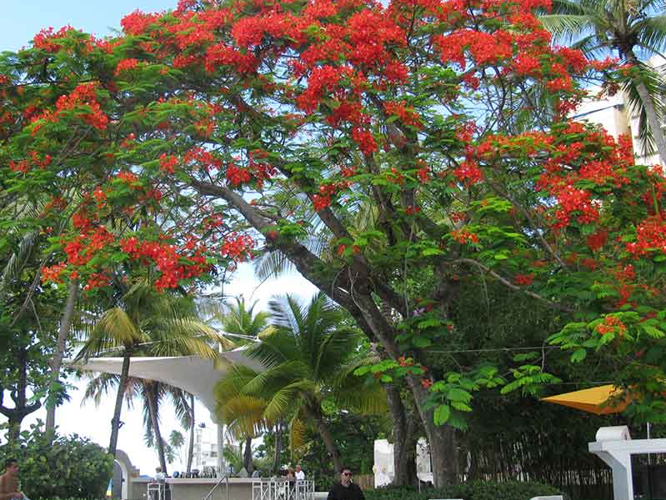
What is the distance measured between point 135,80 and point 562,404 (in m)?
9.23

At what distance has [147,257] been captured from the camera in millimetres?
9884

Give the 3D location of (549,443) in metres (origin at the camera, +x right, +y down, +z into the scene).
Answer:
(4.20, 3.76, 16.76)

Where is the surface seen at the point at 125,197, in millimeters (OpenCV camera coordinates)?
(-2460, -628, 10123)

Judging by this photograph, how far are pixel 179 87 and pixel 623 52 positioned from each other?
32.7ft

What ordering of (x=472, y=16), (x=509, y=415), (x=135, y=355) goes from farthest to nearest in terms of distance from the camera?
(x=135, y=355), (x=509, y=415), (x=472, y=16)

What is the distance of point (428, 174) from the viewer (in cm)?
1090

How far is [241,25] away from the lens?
11060mm

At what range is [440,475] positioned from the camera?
1224 centimetres

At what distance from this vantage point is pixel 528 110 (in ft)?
40.3

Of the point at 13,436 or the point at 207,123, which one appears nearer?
the point at 207,123

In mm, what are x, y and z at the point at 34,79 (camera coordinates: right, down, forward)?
(-3917, -2238, 11189)

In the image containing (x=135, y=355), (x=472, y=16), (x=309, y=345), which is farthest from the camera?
(x=135, y=355)

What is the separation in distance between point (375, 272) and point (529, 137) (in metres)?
2.78

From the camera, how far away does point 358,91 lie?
36.3 feet

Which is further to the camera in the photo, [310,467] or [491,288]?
[310,467]

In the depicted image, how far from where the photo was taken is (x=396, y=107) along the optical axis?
10.9m

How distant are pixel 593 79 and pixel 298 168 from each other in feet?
16.1

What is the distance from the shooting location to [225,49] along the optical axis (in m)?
11.1

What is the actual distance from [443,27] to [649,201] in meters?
3.88

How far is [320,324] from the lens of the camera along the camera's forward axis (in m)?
21.3

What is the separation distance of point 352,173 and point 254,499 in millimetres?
15648

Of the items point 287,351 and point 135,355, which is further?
point 135,355
